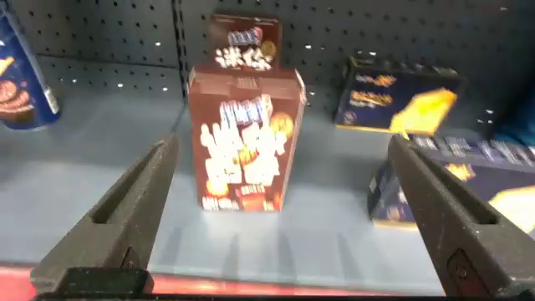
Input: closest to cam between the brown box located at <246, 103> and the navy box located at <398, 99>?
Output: The closer one is the brown box.
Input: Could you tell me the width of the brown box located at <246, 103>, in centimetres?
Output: That'd be about 9.1 centimetres.
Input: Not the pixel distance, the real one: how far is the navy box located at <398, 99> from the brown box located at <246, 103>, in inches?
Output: Looks like 12.0 inches.
